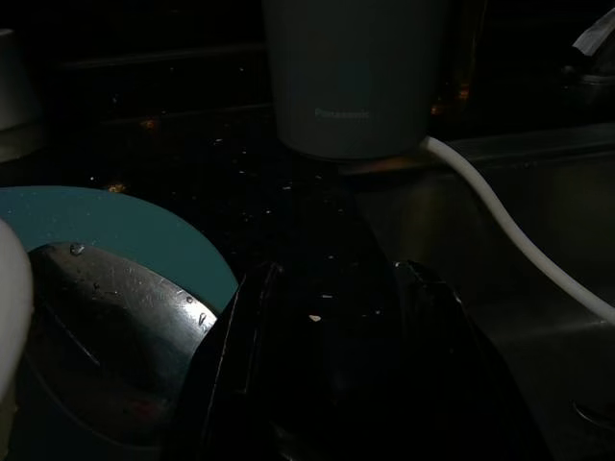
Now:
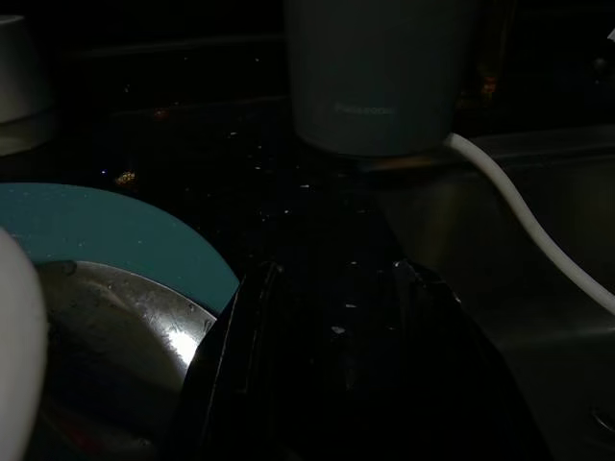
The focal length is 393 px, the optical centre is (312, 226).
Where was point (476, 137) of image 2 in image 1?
[452, 141]
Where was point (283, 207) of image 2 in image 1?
[265, 208]
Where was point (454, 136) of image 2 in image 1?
[430, 139]
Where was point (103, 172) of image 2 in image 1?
[92, 178]
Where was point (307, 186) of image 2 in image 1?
[288, 188]
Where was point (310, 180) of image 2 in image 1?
[292, 182]
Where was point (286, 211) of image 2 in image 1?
[268, 212]
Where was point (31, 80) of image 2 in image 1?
[20, 91]
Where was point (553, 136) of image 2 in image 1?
[526, 139]
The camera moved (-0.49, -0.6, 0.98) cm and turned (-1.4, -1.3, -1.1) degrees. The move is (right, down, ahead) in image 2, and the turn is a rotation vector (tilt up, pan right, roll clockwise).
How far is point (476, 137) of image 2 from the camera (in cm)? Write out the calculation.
Same point in image 1: (452, 141)
Lens distortion: small
Without the rotation = (452, 141) rotated by (1.4, 1.3, 1.1) degrees = (465, 133)
Shift in x = 465 - 476 = -11 px
Pixels from centre = 465 - 312 = 153 px
Depth = (focal length * move right - pixels from centre * move ahead) / shift = (393 * (-0.49) - 153 * 0.98) / (-11) = (-192.57 - 149.94) / (-11) = -342.51 / (-11) = 31.1 cm
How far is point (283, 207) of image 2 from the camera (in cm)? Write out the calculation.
Same point in image 1: (265, 208)
Lens distortion: small
Without the rotation = (265, 208) rotated by (1.4, 1.3, 1.1) degrees = (274, 198)
Shift in x = 274 - 283 = -9 px, too small to triangulate
Depth ~ 20.8 cm
